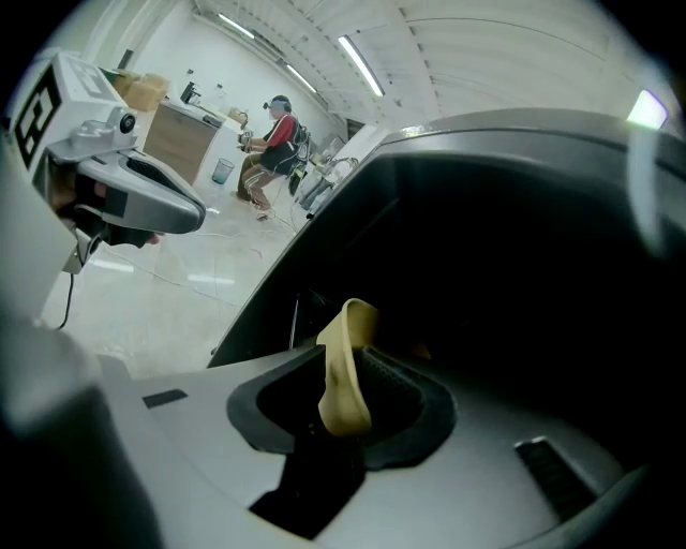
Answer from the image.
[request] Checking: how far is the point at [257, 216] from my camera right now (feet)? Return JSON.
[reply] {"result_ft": 6.2}
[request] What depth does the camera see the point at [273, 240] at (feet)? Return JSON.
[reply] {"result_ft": 5.9}
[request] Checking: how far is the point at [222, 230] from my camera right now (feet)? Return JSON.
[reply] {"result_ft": 4.3}
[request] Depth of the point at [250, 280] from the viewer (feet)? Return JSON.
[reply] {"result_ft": 4.0}
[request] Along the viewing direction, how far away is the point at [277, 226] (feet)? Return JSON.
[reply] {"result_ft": 6.8}
